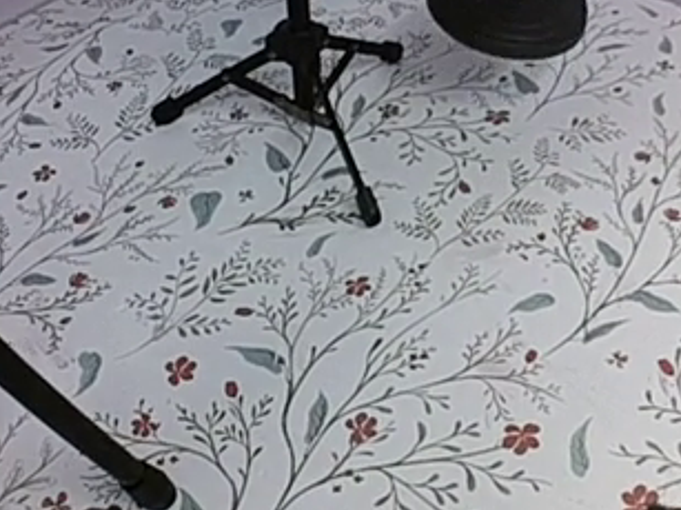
Depth of the point at (613, 134) minus depth of the point at (575, 437)? Roughly is fine.
16 cm
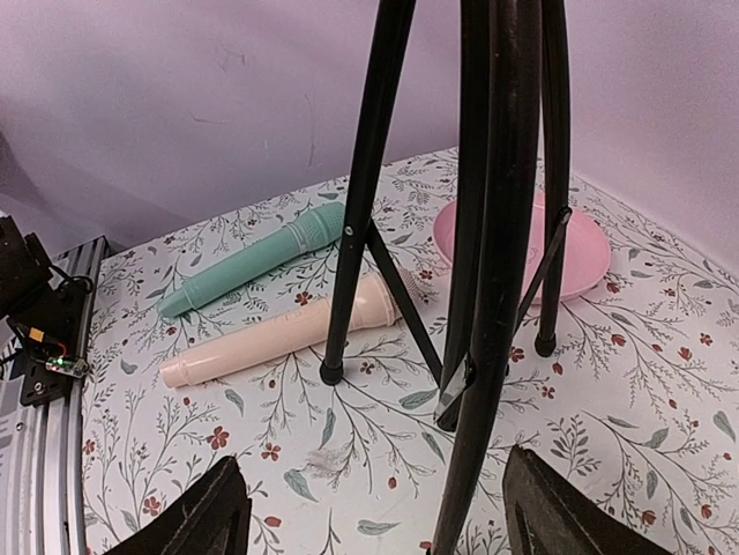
Depth of the point at (350, 236) minus depth of the point at (523, 149)? Roughly is fine.
10 cm
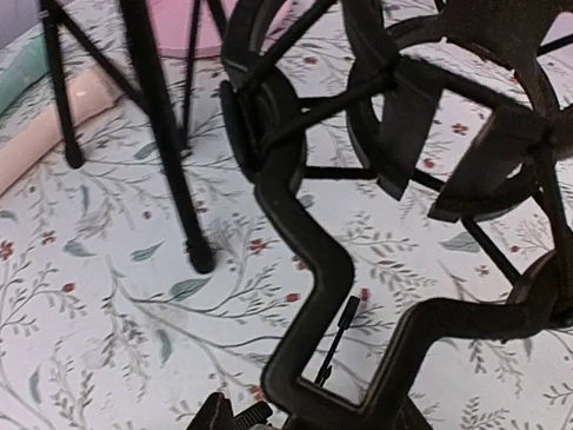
Depth of the point at (379, 245) minus depth of the point at (300, 390)? Roughly is fine.
22 cm
